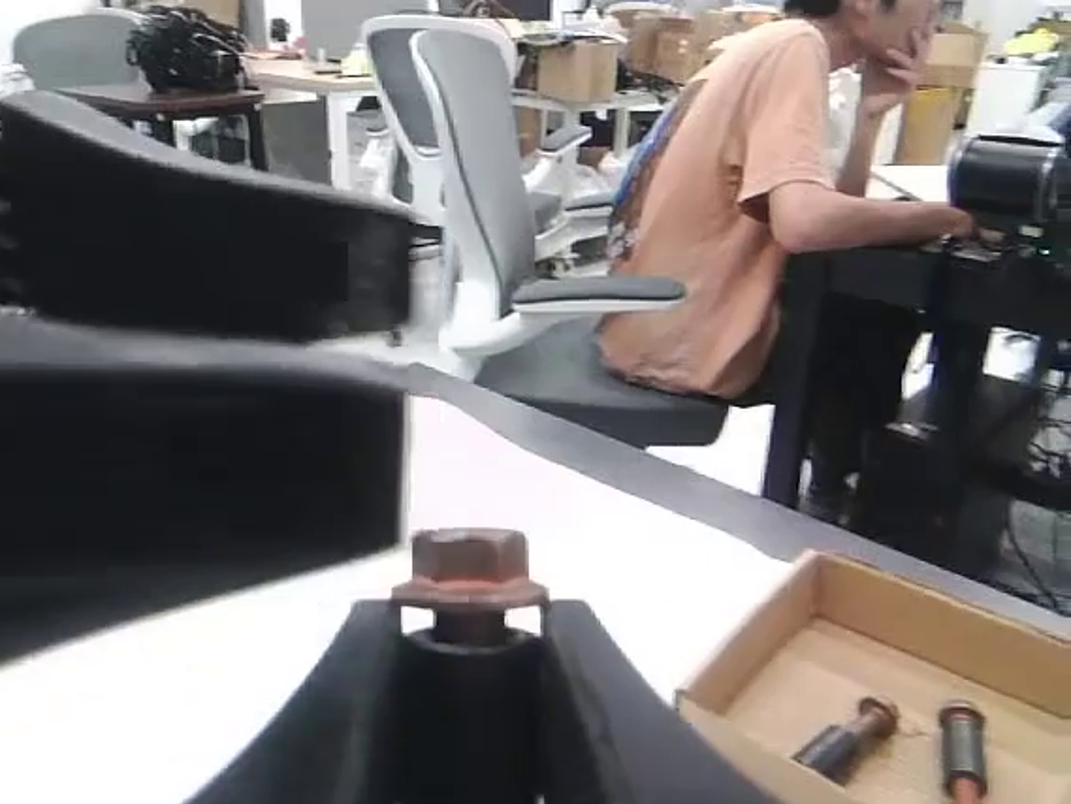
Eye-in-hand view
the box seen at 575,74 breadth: 0.9 feet
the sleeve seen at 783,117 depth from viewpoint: 4.2 feet
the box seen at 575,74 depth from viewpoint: 10.6 feet
